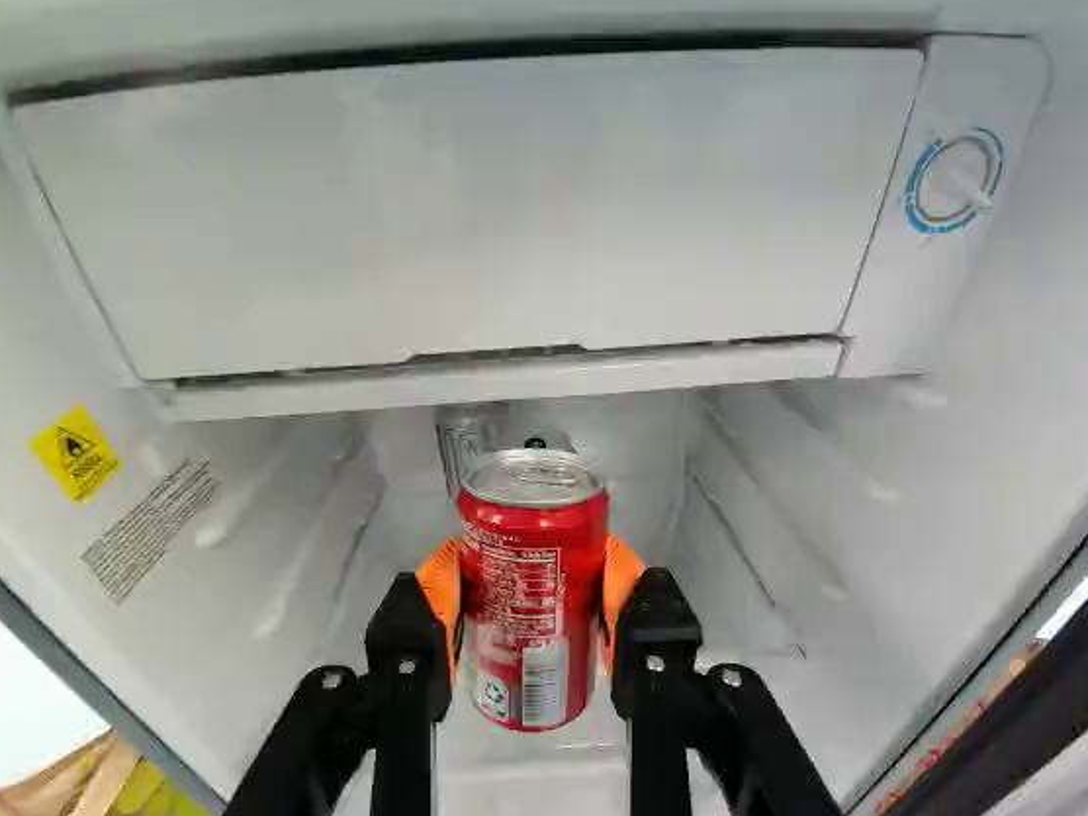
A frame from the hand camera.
**Question:** Using depth, how far is the silver can at (464, 441) from the red aluminum drink can at (533, 601)? (Unit: metres) No need to be exact. Digits only.
**Answer:** 0.28

